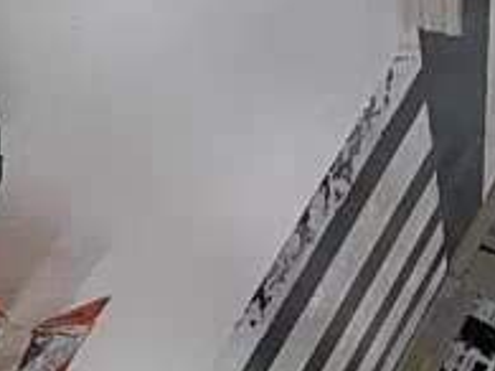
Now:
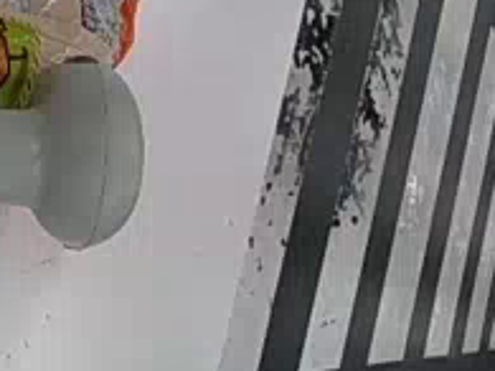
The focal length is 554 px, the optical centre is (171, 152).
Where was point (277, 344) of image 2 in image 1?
out of view
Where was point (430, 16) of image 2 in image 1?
[385, 151]
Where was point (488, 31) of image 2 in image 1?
[432, 175]
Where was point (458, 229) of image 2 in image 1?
[342, 349]
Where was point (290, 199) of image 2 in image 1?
hidden
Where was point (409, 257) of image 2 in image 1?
[290, 367]
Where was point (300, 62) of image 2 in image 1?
hidden
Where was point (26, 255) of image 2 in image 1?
out of view
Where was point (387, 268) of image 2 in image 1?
out of view
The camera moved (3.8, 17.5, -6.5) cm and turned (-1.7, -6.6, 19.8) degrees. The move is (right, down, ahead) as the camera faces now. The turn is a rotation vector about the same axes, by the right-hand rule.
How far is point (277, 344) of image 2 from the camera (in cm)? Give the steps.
Same point in image 1: out of view, so can't triangulate
Estimated depth ~ 209.5 cm
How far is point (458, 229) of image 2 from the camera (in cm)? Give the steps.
Same point in image 1: (342, 349)
Lens distortion: small
Corrected for the turn = (342, 349) rotated by (1.7, 6.6, -19.8) degrees = (469, 257)
Parallax in y = 257 - 229 = 28 px
Pixels from centre = 257 - 152 = 105 px
Depth = (focal length * move down - pixels from centre * move ahead) / parallax = (554 * 17.5 - 105 * (-6.5)) / 28 = (9695 - (-682.5)) / 28 = 10377.5 / 28 = 370.6 cm
